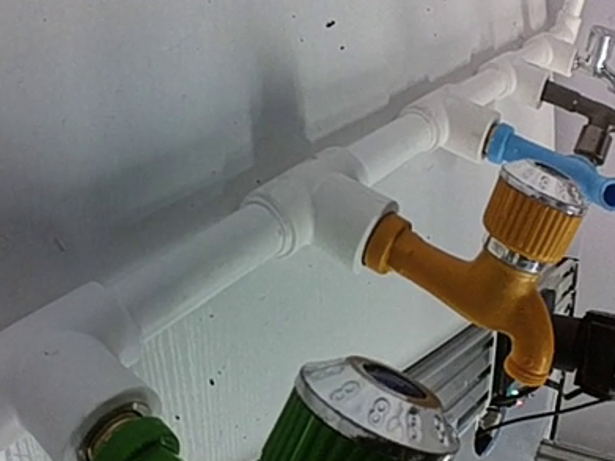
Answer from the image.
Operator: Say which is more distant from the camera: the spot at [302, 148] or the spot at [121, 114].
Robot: The spot at [302, 148]
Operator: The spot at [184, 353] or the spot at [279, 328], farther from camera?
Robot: The spot at [279, 328]
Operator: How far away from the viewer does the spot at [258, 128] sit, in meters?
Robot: Roughly 0.256 m
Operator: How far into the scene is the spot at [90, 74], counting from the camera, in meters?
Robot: Roughly 0.186 m
